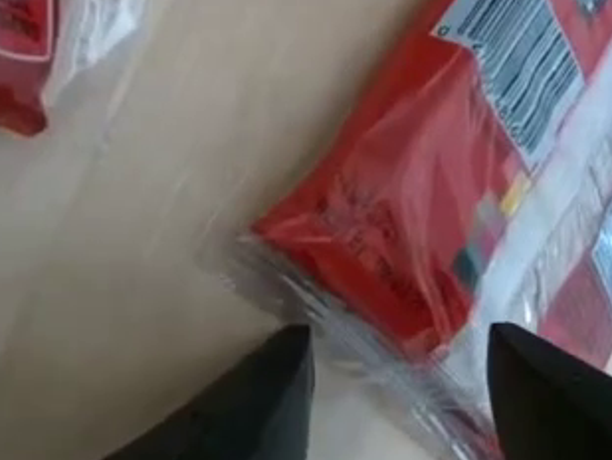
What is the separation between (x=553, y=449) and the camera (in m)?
0.08

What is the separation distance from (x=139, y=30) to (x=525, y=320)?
0.300 ft

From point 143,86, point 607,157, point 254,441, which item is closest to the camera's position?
point 254,441

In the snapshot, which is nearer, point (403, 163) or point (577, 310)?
point (403, 163)

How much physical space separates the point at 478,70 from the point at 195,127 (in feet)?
0.17

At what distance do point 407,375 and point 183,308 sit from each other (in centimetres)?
5.0

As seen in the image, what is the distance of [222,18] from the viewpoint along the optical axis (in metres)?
0.10

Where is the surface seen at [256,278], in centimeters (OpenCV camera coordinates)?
(-0.8, 0.8, 10.2)

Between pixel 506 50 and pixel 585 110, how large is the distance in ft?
0.10

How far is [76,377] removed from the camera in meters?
0.09

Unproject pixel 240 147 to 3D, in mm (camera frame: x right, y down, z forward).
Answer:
(-10, -12, 98)

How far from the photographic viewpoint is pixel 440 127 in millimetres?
109

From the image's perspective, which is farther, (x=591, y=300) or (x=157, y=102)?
(x=591, y=300)

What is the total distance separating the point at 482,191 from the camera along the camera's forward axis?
116mm

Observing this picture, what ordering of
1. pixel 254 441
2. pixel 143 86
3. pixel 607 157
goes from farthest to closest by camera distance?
pixel 607 157 > pixel 143 86 > pixel 254 441

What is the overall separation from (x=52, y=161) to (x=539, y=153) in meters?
0.09

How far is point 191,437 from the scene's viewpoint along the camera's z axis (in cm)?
6.7

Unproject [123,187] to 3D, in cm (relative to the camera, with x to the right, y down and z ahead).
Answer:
(-2.4, -0.6, 8.7)

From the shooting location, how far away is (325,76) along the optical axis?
0.11 m

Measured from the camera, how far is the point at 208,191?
0.10 meters

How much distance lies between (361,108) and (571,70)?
0.168 feet

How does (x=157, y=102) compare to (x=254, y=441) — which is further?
(x=157, y=102)

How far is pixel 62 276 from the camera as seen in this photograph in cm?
8.3
